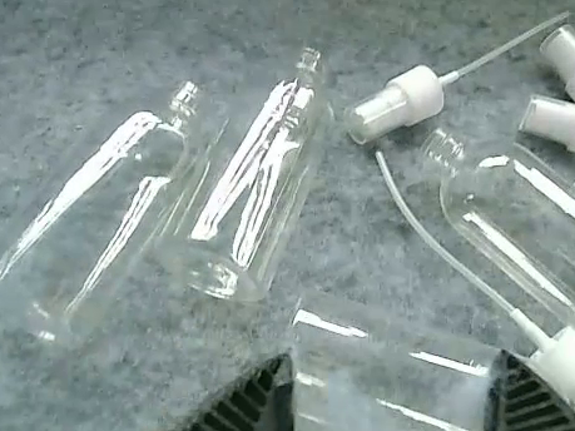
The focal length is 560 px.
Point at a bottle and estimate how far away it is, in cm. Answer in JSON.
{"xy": [229, 228], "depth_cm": 20.2}
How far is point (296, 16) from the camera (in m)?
0.292
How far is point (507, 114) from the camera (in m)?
0.275
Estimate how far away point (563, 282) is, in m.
0.235
